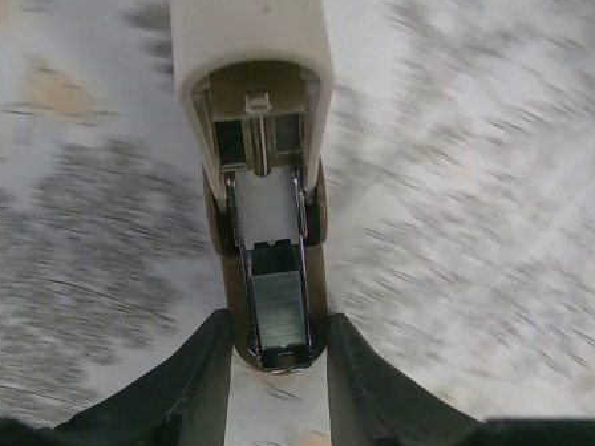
The distance between the lens and the point at (x=259, y=142) is 4.4 inches.
Judging by eye, the point at (x=100, y=359) is 6.2 inches from the camera.
The estimated depth of the point at (x=178, y=113) from the camera is 5.4 inches.
